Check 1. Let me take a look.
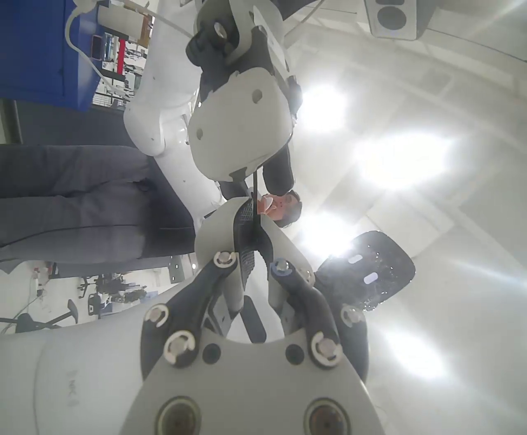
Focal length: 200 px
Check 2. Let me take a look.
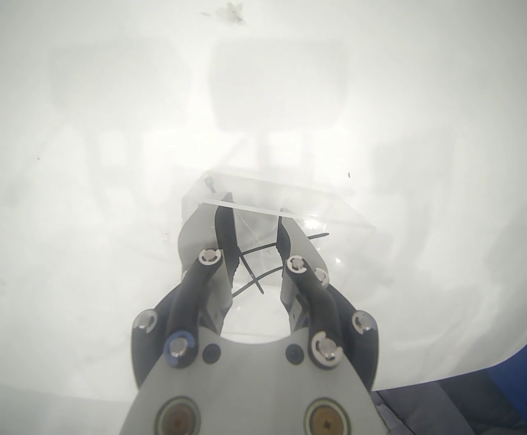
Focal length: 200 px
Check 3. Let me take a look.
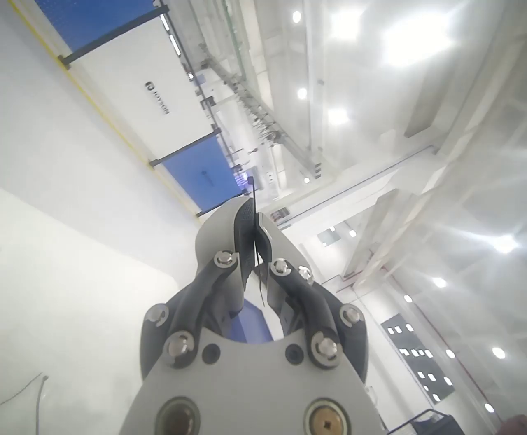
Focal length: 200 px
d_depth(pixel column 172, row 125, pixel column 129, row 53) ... 754 mm.
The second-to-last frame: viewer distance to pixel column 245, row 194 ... 133 mm.
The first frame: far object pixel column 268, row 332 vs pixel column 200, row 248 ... Pixel column 268, row 332.
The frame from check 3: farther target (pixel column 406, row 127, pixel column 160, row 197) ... Pixel column 406, row 127.
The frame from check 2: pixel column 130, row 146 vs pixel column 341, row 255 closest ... Pixel column 130, row 146.
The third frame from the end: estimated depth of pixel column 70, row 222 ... 544 mm.
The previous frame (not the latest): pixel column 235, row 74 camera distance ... 103 mm.
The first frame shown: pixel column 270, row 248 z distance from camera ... 106 mm.
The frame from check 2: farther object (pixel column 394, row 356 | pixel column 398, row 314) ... Pixel column 394, row 356.
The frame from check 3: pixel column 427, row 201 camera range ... 4737 mm.
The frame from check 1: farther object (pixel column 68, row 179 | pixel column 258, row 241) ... Pixel column 68, row 179.
